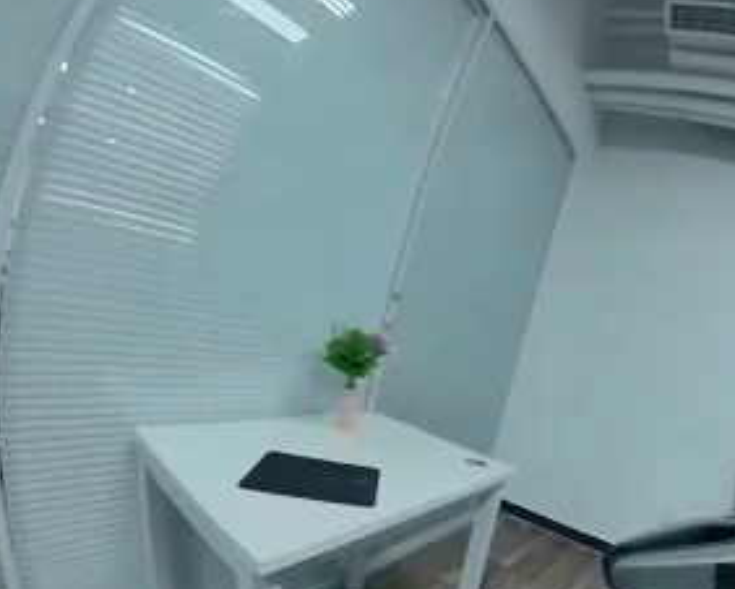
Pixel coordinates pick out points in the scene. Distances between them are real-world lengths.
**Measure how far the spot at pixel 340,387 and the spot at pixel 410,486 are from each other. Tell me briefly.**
Approximately 60 cm.

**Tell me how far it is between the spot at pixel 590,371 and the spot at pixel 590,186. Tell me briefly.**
Just about 128 cm.

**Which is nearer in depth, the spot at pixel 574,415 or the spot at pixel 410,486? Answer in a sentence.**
It's the spot at pixel 410,486.

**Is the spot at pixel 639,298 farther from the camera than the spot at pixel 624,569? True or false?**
True

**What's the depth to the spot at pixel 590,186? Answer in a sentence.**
It's roughly 242 cm from the lens.

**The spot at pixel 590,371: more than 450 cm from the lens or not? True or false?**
False

